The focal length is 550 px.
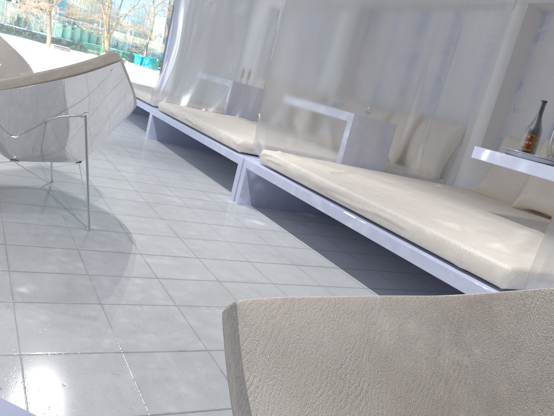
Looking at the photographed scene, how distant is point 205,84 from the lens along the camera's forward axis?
18.4 ft

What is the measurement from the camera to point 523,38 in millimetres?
4307

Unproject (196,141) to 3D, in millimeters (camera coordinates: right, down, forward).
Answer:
(-831, -691, 5683)

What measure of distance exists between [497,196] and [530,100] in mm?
891

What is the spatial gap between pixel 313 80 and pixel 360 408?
120 inches

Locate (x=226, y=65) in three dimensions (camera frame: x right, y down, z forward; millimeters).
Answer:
(-515, -1463, 5658)

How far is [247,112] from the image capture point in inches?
233

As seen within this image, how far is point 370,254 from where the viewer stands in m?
3.17

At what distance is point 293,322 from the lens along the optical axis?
0.81 metres

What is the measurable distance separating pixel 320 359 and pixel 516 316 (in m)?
0.35

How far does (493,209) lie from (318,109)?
4.27 feet

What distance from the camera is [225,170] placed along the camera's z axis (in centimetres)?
475

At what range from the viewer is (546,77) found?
4240mm

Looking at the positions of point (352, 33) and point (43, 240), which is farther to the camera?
point (352, 33)

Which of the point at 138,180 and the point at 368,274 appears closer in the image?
the point at 368,274

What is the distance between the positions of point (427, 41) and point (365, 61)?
1.83ft

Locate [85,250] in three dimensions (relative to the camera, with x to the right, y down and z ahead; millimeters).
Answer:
(-740, 165, 2119)

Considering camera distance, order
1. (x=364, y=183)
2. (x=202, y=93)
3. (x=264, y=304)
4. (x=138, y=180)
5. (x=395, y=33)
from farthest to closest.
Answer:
(x=202, y=93), (x=395, y=33), (x=138, y=180), (x=364, y=183), (x=264, y=304)

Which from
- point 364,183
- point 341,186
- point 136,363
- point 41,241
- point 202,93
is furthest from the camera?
point 202,93

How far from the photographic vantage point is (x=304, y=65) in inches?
141

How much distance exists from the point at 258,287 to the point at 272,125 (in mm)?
1642

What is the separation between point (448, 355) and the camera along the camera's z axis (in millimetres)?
895

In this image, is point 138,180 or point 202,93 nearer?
point 138,180
